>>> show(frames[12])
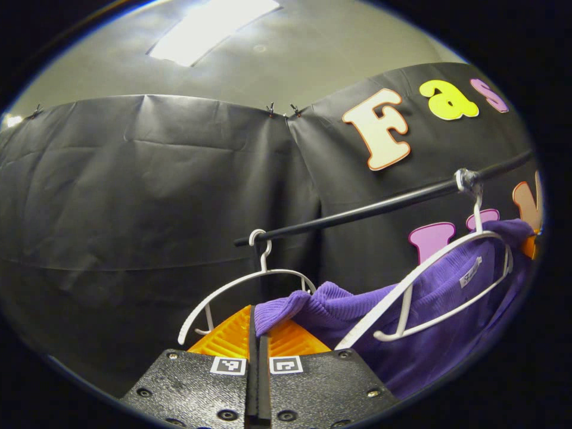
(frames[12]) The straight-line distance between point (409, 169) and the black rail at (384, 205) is 40 cm.
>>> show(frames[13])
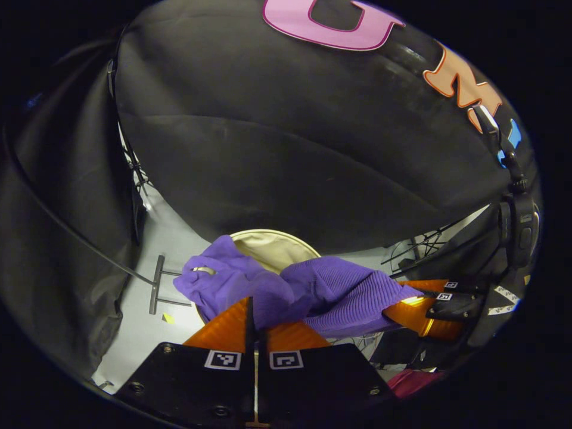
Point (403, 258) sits 122 cm from the camera.
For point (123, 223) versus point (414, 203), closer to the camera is point (123, 223).
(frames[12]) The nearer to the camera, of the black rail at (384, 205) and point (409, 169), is the black rail at (384, 205).
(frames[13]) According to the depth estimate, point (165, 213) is 64 cm from the camera.
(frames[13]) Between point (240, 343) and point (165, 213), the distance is 73 cm.
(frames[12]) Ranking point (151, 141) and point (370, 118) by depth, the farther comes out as point (370, 118).
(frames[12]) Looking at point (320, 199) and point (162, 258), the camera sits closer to point (162, 258).
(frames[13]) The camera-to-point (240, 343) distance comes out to 7 cm.
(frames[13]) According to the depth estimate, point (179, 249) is 61 cm from the camera.
